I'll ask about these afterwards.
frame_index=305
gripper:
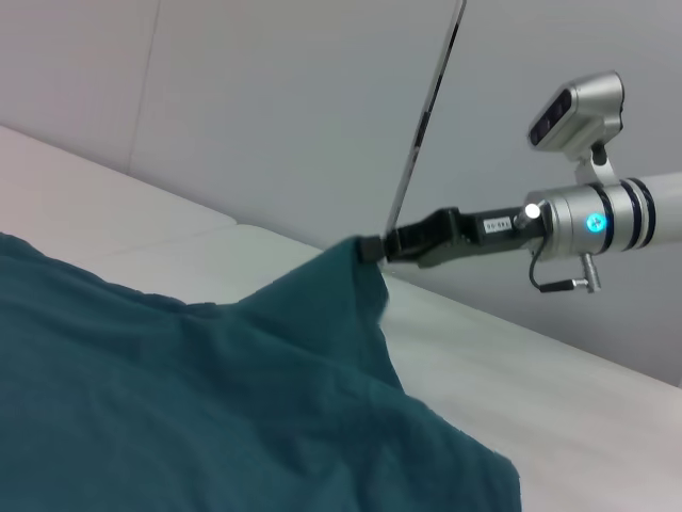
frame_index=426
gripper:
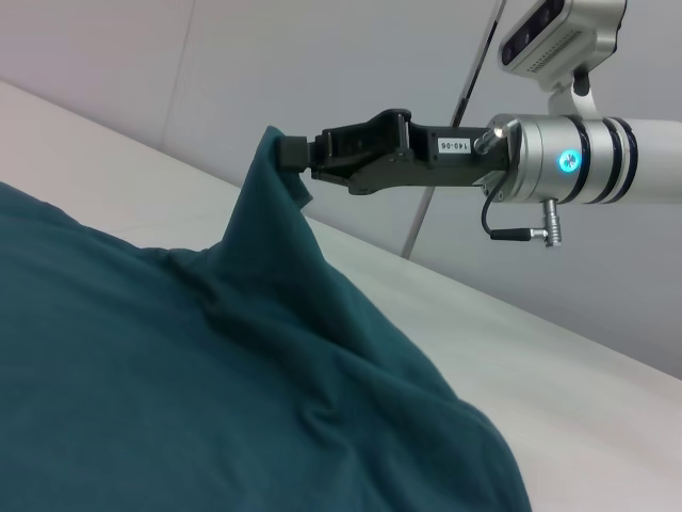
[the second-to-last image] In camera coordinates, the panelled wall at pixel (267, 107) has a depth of 81.1 cm.
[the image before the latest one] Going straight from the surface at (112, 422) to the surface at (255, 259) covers 36.3 cm.
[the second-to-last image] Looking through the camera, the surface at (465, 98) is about 72.0 cm away.
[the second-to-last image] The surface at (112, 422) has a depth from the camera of 35.6 cm.
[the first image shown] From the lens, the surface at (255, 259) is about 70.6 cm away.
